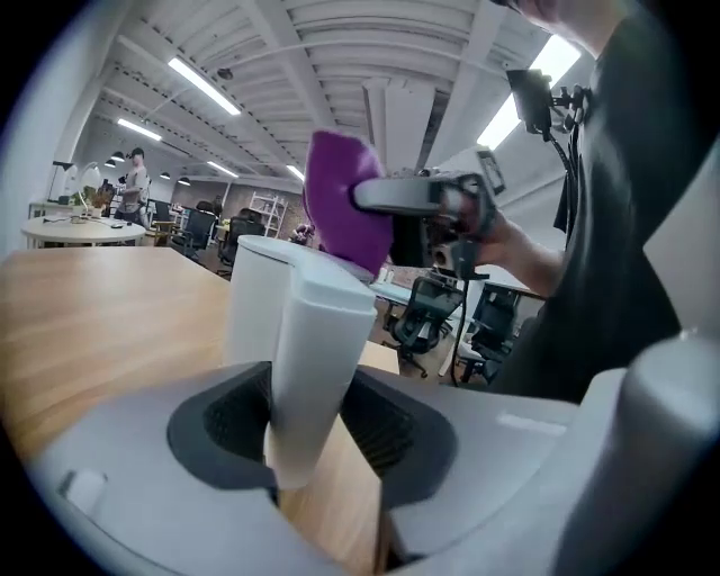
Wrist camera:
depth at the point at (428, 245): 16.0 centimetres
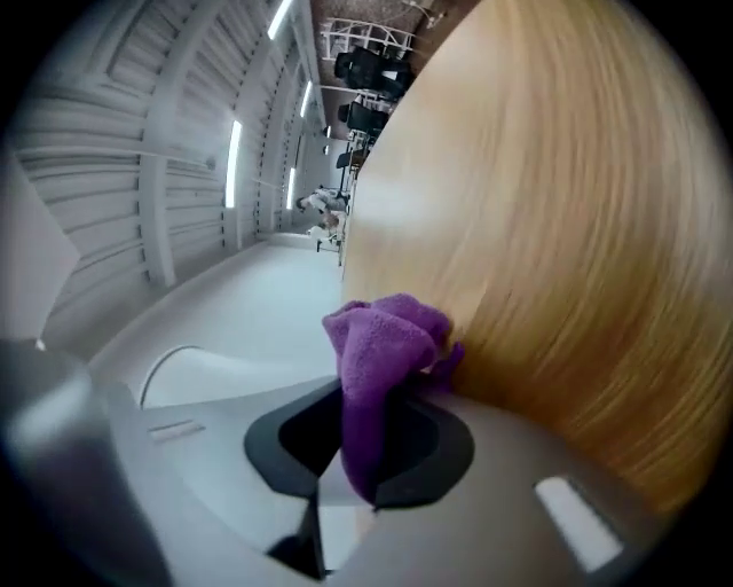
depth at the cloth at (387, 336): 8.8 centimetres
